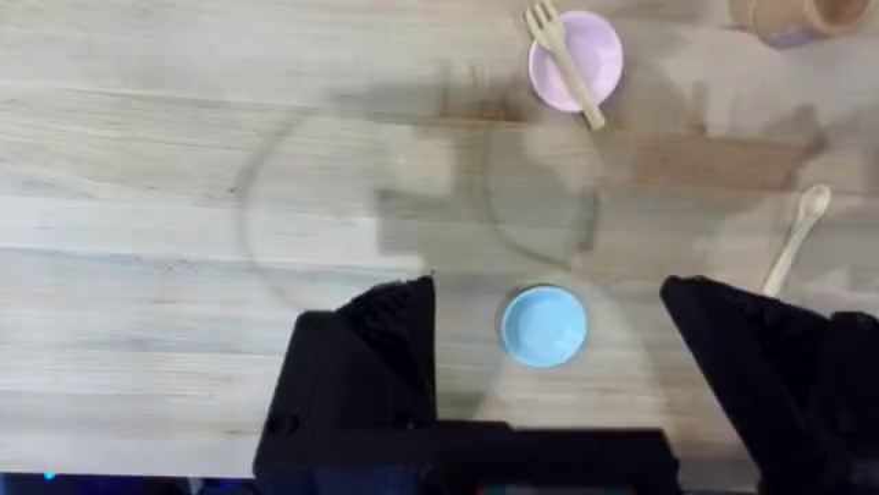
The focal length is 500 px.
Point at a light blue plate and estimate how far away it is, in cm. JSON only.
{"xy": [544, 322], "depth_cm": 47.0}
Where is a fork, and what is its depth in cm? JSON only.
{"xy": [544, 22], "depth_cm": 41.0}
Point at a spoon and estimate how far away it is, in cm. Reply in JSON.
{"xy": [816, 197], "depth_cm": 45.8}
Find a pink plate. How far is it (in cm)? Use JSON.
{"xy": [591, 35], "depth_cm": 41.5}
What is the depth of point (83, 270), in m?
0.446
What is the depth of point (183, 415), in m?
0.479
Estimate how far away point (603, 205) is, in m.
0.453
